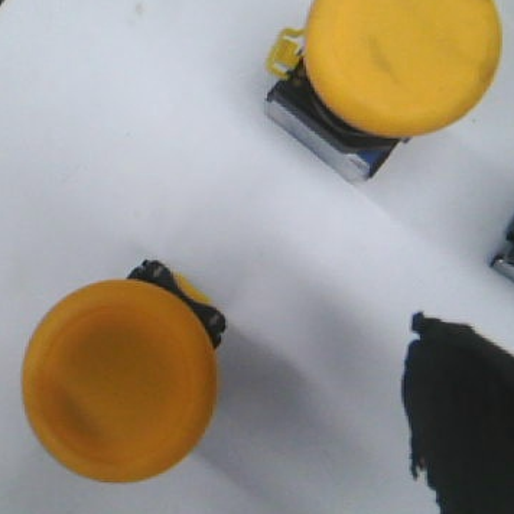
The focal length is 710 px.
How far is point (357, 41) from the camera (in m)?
0.139
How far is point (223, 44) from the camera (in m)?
0.216
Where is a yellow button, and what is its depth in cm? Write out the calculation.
Pixel: (120, 380)
Edge pixels: (49, 311), (202, 436)
Size in the image = √((202 - 49)² + (436 - 311)²) = 198 px
Real size ≈ 3.8 cm
Depth = focal length · real size / size in the image = 710 · 3.8 / 198 = 13.6 cm
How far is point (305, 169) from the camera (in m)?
0.212
